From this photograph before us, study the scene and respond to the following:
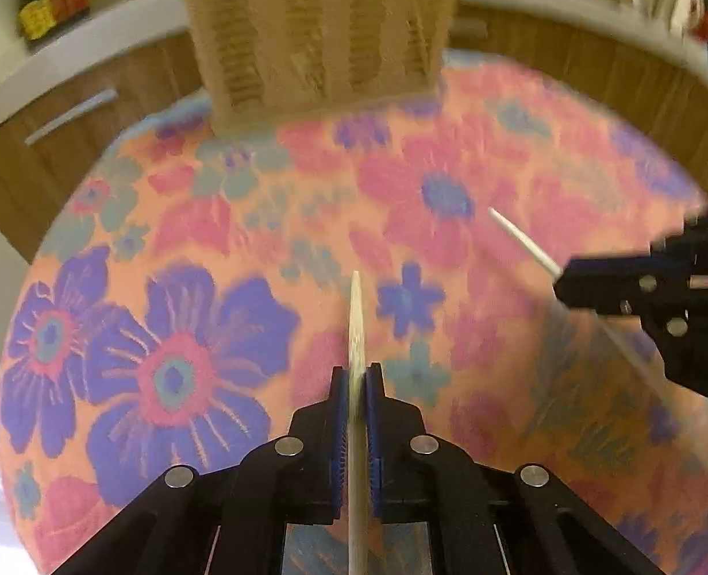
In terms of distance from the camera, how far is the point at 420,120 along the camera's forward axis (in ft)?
0.781

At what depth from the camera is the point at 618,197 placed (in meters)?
0.205

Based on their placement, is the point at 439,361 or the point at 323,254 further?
the point at 323,254

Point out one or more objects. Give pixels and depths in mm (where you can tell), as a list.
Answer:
- white counter [88,53]
- floral tablecloth [176,370]: 140 mm
- beige slatted basket [319,12]: 169 mm
- white mug [674,0]

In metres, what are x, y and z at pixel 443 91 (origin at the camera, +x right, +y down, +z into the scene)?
(0.077, -0.170, 0.266)

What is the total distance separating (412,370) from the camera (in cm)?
14.2

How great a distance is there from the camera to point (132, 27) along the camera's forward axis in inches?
9.19

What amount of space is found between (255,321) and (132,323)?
6.7cm

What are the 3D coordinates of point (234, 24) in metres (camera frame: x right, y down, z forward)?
(-0.072, -0.158, 0.160)

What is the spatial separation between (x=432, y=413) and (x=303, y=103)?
0.704ft

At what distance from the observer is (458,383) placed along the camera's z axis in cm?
13.9

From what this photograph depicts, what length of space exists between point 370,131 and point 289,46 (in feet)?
0.269

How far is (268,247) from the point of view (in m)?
0.175

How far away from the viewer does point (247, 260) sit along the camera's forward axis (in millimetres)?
170

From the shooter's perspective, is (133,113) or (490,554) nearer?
(490,554)

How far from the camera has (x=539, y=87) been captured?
11.48 inches

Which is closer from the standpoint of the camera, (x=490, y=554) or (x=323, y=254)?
(x=490, y=554)

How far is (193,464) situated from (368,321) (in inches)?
3.82
